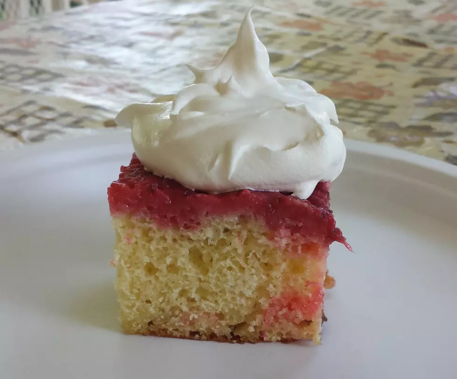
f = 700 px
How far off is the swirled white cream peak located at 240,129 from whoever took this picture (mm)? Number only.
191
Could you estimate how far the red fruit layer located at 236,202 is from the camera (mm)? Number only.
190
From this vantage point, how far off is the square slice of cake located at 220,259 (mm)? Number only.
199
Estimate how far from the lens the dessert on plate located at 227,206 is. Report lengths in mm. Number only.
191
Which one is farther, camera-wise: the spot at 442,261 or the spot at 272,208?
spot at 442,261
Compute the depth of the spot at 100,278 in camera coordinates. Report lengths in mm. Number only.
224
